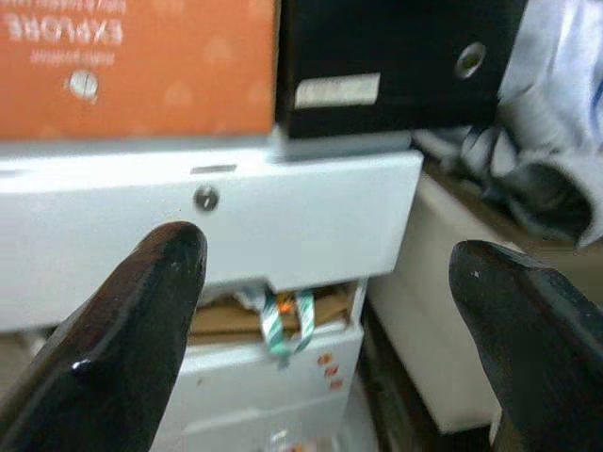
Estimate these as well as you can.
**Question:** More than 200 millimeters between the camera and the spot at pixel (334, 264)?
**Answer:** Yes

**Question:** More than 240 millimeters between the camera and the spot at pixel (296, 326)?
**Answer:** Yes

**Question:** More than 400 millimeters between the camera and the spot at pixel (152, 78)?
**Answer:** No

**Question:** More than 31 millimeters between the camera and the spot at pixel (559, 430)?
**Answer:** Yes

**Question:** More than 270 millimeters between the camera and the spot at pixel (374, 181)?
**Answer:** Yes

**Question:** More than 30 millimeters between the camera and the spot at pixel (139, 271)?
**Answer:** Yes

